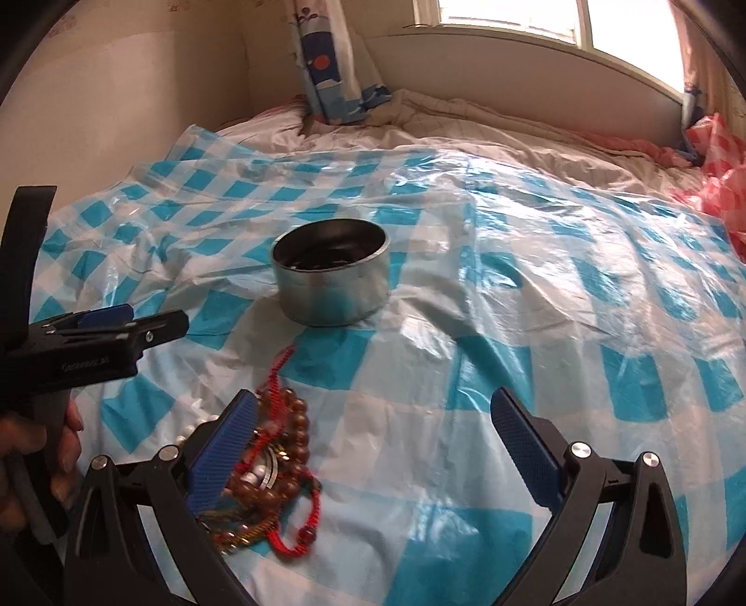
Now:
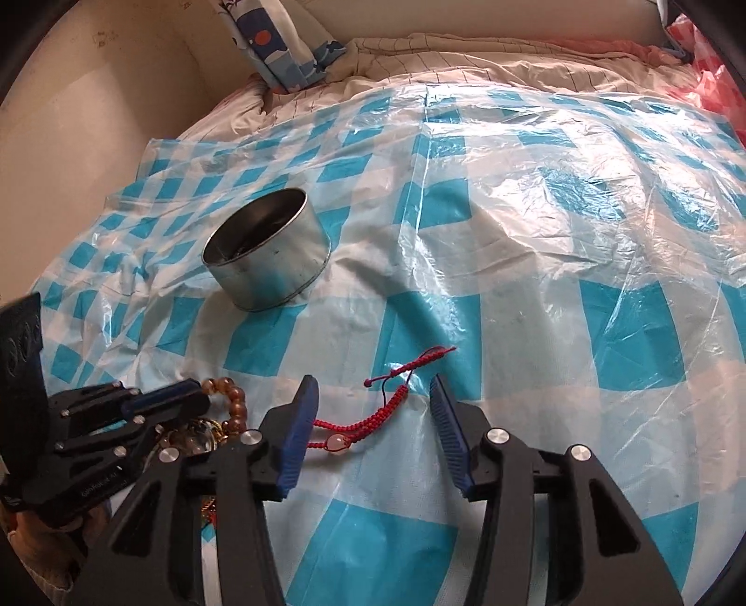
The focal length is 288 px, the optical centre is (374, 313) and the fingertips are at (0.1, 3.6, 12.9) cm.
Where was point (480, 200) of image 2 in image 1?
[527, 274]
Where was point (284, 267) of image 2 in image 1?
[355, 292]
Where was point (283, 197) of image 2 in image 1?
[356, 226]
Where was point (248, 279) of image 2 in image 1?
[318, 294]
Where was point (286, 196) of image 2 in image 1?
[359, 226]
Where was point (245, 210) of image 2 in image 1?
[315, 227]
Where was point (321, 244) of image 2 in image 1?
[386, 279]
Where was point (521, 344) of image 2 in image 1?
[565, 383]
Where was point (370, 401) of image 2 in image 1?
[447, 419]
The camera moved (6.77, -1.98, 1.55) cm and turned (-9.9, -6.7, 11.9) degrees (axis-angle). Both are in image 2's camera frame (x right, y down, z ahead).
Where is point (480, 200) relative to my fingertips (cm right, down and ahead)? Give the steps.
Same point in image 1: (527, 274)
Lens distortion: too large to triangulate
Depth by eye ≈ 17.1 cm
Right of the camera ≈ 7.1 cm
Down from the camera ≈ -7.4 cm
Offset = (right, down, depth) − fingertips = (7.1, -7.4, 17.1) − (0.1, 3.6, 12.9) = (7.0, -11.0, 4.2) cm
Between the fingers? no
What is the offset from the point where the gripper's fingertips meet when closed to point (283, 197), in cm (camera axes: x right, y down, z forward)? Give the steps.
Same point in image 1: (356, 226)
Lens distortion: too large to triangulate
Depth by eye ≈ 22.5 cm
Right of the camera ≈ -7.8 cm
Down from the camera ≈ -10.0 cm
Offset = (right, down, depth) − fingertips = (-7.8, -10.0, 22.5) − (0.1, 3.6, 12.9) = (-7.9, -13.6, 9.6) cm
Between the fingers? no
